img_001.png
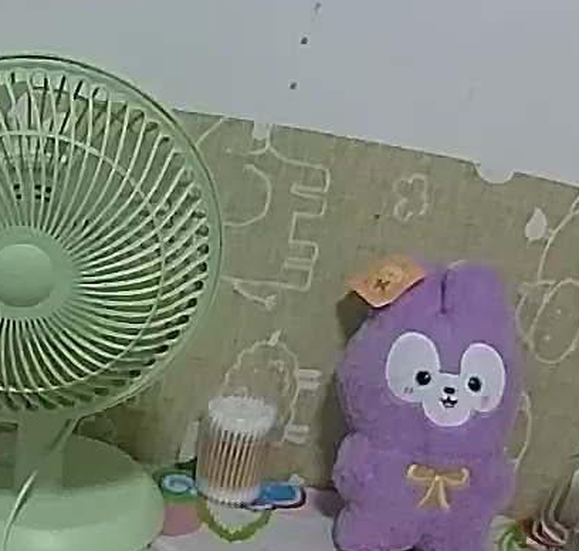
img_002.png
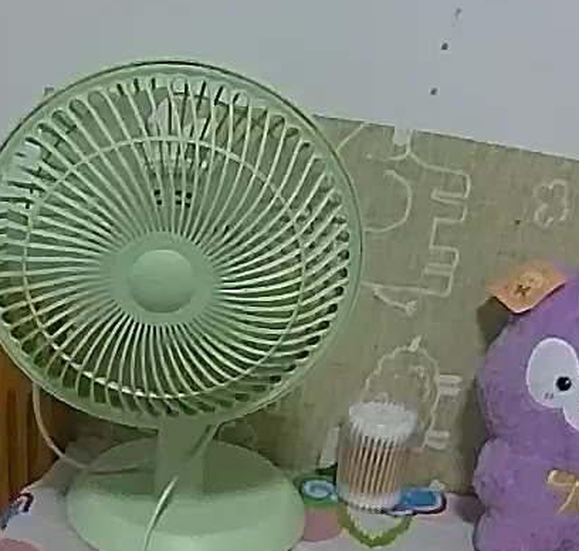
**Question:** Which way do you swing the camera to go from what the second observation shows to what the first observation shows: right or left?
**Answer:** right

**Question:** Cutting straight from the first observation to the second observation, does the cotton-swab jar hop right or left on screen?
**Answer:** right

